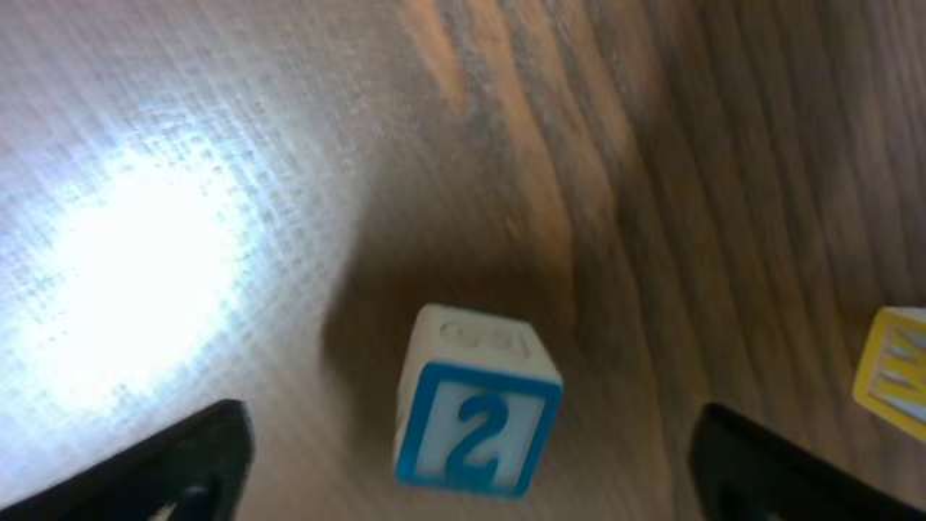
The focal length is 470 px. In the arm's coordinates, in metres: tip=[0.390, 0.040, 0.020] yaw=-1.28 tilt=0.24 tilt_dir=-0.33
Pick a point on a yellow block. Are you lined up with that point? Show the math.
Yellow block: at (896, 368)
Going straight down, the gripper lands at: (461, 427)
Error right in the image ≈ 0.125 m
Error up in the image ≈ -0.004 m
Image right, in the arm's axes = (cos(yaw), sin(yaw)) = (cos(-1.28), sin(-1.28)) = (0.287, -0.958)
Image up, in the arm's axes = (-sin(yaw), cos(yaw)) = (0.958, 0.287)
Move = error right · image right + error up · image up = 0.125 · (0.287, -0.958) + (-0.004) · (0.958, 0.287) = (0.032, -0.121) m
Target = tip + move = (0.390, 0.040) + (0.032, -0.121) = (0.422, -0.081) m
Distance to move = √(0.032² + (-0.121)²) = 0.125 m
Lined up (within 0.02 m)? 0.125 ≥ 0.02, so no
